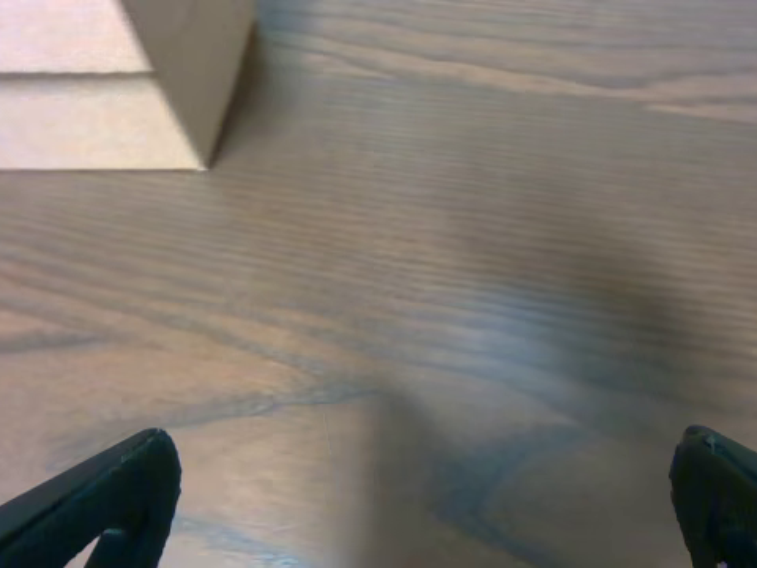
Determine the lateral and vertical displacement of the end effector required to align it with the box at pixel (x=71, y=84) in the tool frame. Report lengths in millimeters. It's 142 millimetres left and 59 millimetres up in the gripper's frame.
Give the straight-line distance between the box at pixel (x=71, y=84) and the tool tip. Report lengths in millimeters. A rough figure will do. Something like 213 millimetres.
